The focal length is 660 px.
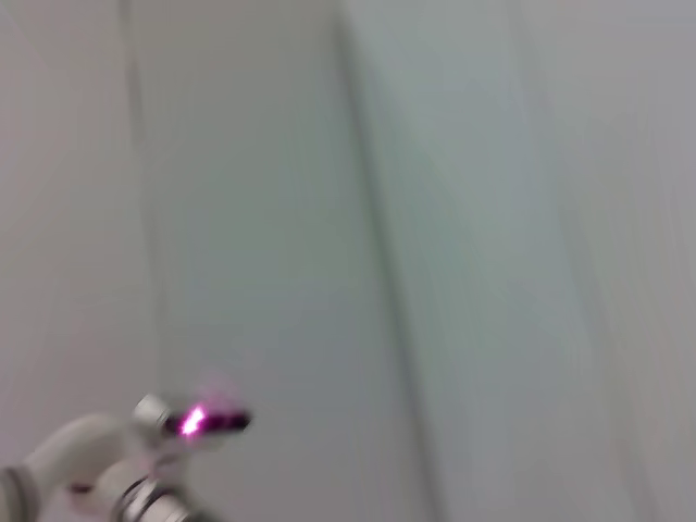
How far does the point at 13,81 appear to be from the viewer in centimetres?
96.4

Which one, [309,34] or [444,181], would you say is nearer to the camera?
[444,181]

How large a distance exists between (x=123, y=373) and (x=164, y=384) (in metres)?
0.057

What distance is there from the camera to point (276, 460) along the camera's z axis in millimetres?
952

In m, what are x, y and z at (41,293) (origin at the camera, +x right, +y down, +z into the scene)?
(-0.427, 0.042, 0.906)

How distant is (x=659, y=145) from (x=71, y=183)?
77.4 centimetres

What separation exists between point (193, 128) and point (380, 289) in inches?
15.33

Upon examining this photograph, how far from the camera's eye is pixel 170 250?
97.5 cm

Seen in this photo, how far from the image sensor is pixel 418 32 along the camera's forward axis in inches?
35.53

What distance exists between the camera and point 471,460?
2.875 feet

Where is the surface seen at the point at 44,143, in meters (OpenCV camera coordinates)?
(-0.447, -0.172, 0.955)

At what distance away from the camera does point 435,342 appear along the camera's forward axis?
943 mm

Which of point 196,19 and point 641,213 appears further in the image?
point 196,19

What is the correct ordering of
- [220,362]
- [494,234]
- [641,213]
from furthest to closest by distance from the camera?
1. [220,362]
2. [494,234]
3. [641,213]

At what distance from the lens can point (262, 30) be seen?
1113 millimetres

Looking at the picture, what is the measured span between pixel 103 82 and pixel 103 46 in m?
0.060

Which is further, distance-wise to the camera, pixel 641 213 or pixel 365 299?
pixel 365 299

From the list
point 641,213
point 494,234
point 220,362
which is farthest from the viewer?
point 220,362

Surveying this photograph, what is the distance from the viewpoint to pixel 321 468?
97.0 cm

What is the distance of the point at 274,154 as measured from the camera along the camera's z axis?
1.064 metres

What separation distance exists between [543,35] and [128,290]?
2.101 ft

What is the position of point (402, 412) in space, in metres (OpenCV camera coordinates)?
(0.074, 0.235, 1.031)

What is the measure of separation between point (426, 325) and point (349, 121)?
38.8 centimetres
